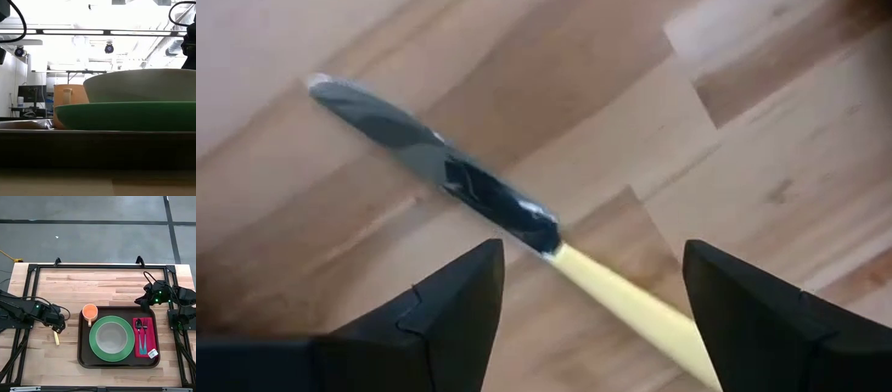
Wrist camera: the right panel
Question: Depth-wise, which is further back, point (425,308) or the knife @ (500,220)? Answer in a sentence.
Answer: Of point (425,308) and the knife @ (500,220), the one sitting further away is the knife @ (500,220).

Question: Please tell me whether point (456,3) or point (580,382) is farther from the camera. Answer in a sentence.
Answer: Measured from the camera, the farther of point (456,3) and point (580,382) is point (580,382).

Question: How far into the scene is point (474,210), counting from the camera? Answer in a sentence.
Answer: The camera is separated from point (474,210) by 155 millimetres.

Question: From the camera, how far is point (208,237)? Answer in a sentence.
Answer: The distance between the lens and point (208,237) is 157 millimetres.

